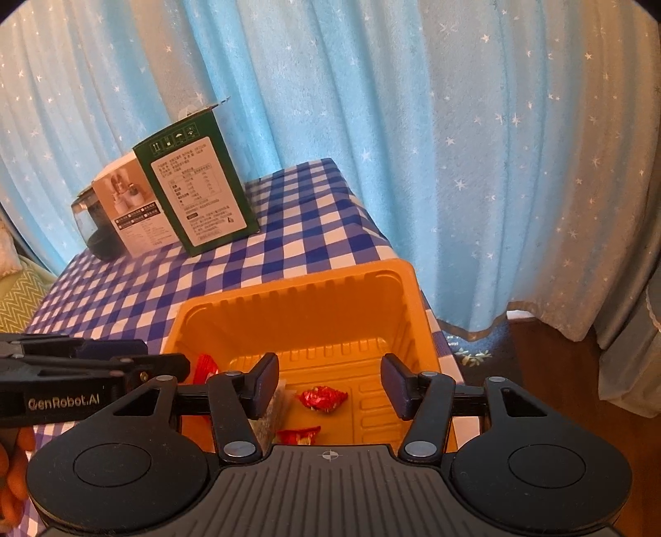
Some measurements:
Which would take less wrapping paper to cover completely, the green box located at <186, 165> or the red printed candy located at <322, 397>? the red printed candy
If a label said the green box located at <186, 165> is longer than the red printed candy located at <322, 397>, would the label be inaccurate? no
